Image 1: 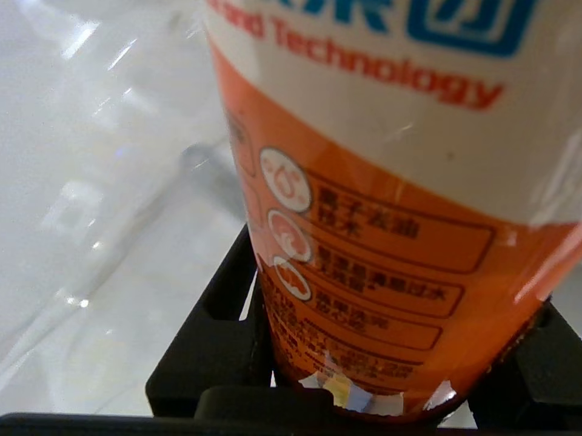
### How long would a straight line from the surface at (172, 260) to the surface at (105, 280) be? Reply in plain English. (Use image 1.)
approx 70 millimeters

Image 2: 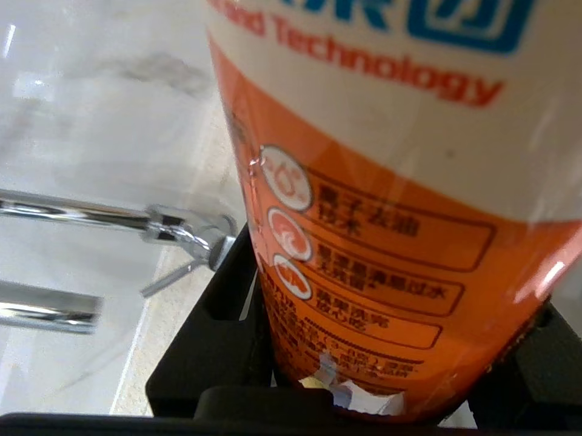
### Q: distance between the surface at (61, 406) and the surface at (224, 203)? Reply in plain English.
Approximately 337 millimeters.

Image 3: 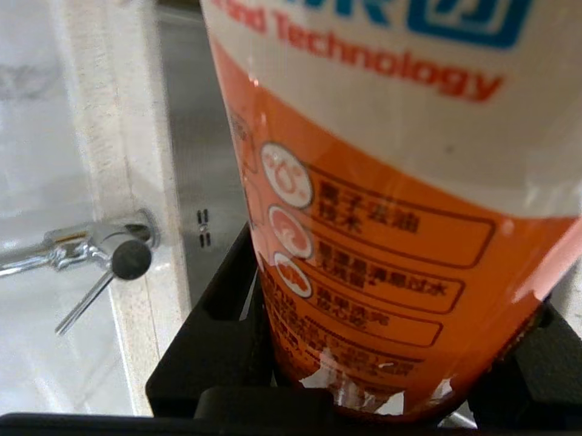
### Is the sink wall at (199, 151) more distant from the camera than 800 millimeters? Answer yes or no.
no

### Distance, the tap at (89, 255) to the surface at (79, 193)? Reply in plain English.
I get 95 millimeters.

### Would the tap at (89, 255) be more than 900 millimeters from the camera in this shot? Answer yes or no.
no

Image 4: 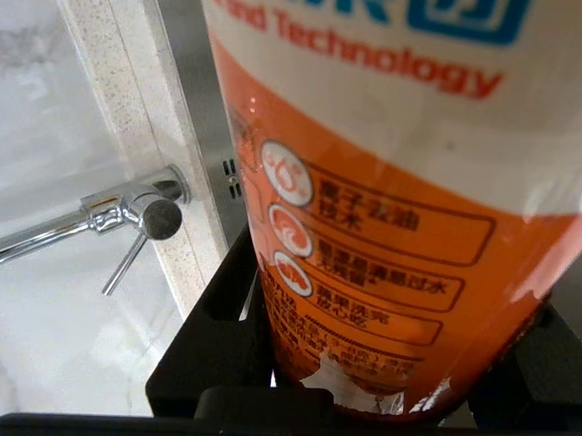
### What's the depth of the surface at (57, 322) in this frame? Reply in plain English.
I'd estimate 522 millimeters.

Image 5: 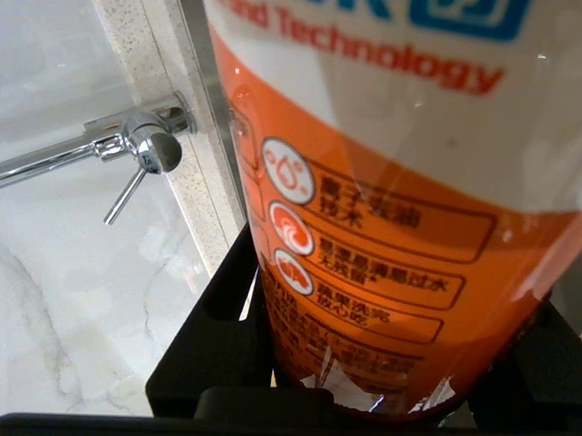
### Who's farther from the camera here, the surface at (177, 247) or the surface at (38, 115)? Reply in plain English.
Probably the surface at (177, 247).

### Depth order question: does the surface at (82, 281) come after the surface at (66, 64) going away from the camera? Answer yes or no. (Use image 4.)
yes

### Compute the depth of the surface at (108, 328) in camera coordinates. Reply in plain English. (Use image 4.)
It's roughly 566 millimeters from the lens.

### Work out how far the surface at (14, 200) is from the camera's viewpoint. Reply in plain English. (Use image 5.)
Roughly 490 millimeters from the viewpoint.

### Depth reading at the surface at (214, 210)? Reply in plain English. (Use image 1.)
Around 465 millimeters.

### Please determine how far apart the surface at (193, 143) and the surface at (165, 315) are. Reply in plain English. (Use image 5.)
I get 326 millimeters.

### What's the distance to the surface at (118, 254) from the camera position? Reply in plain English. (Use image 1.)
Somewhere near 428 millimeters.

